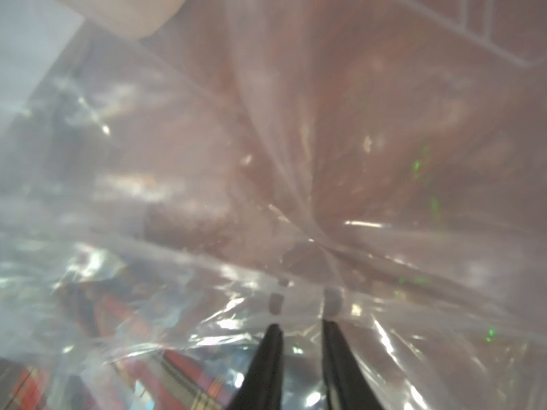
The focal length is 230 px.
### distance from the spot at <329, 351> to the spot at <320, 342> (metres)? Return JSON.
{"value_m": 0.08}

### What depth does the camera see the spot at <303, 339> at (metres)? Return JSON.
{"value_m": 0.15}

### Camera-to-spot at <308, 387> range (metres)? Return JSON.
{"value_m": 0.14}

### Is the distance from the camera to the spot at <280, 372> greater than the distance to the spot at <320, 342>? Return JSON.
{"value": false}

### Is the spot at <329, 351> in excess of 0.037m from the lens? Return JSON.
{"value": true}

